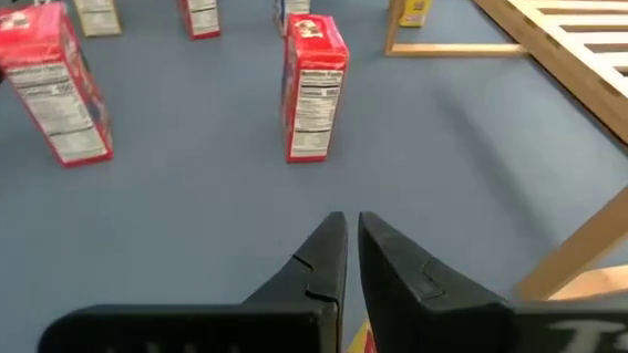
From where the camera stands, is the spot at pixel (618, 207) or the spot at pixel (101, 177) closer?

the spot at pixel (618, 207)

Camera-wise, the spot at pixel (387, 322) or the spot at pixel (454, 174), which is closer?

the spot at pixel (387, 322)

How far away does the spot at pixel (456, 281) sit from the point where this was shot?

around 0.07 meters

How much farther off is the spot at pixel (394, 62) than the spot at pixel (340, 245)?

around 0.42 meters

